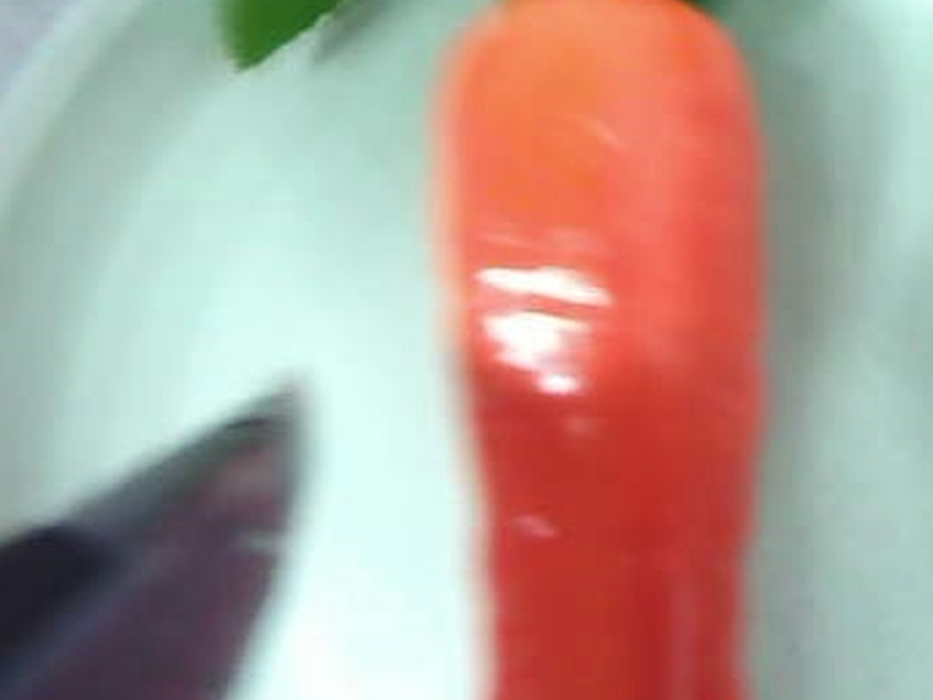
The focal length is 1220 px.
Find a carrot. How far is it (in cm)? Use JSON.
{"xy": [598, 137], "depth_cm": 13.8}
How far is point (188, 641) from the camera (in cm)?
10.2
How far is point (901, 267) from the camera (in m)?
0.17
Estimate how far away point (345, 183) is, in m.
0.19
